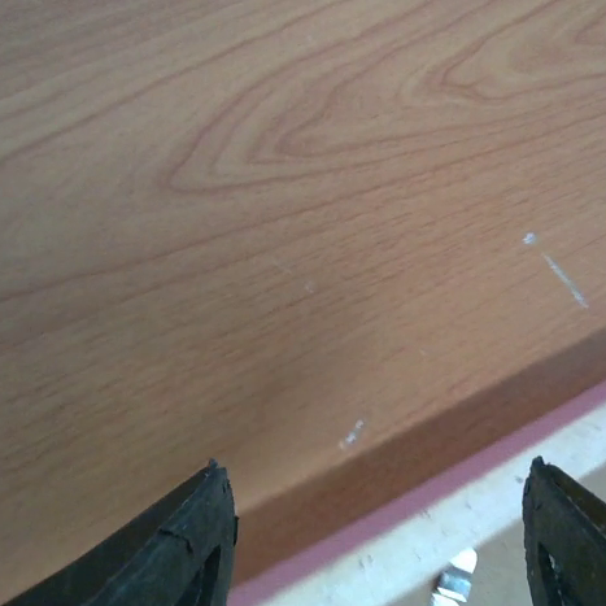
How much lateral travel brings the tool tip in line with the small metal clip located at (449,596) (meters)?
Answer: Right 0.019 meters
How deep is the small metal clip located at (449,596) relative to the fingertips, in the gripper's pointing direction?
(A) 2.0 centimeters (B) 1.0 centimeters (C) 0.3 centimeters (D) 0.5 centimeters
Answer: (A)
